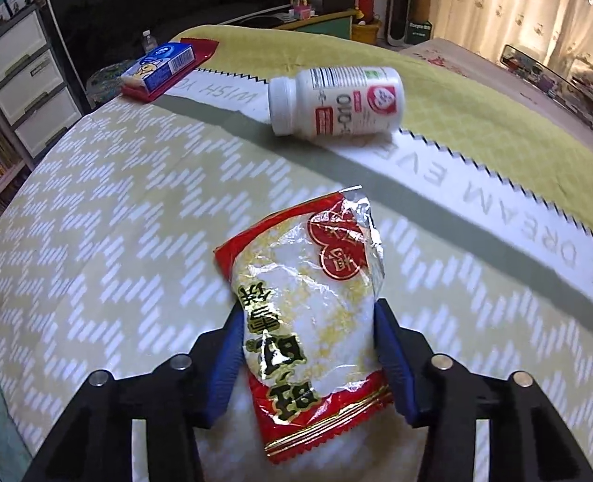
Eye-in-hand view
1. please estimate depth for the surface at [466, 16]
The camera's distance to the surface at [466, 16] comes out to 1.544 metres.
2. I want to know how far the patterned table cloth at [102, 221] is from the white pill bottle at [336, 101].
A straight line from the patterned table cloth at [102, 221] to the white pill bottle at [336, 101] would be 0.174 metres long.
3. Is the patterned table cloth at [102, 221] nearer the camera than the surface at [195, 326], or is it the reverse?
Between the surface at [195, 326] and the patterned table cloth at [102, 221], the nearer to the camera turns out to be the surface at [195, 326].
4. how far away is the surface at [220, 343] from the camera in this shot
The camera is separated from the surface at [220, 343] by 0.091 metres.
